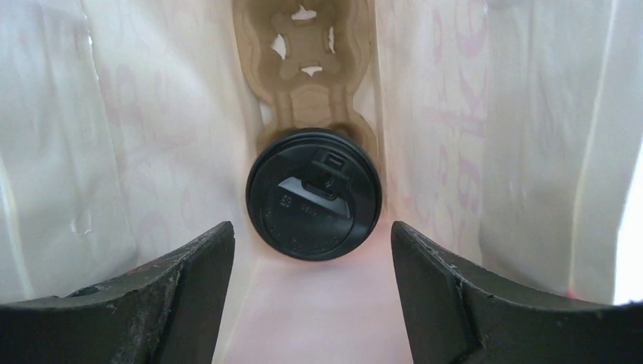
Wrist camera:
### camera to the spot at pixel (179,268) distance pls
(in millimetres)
approximately 91 millimeters

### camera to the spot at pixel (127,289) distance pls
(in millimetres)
approximately 75 millimeters

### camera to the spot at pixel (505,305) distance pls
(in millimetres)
approximately 62 millimeters

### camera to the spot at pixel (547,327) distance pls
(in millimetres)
approximately 49 millimeters

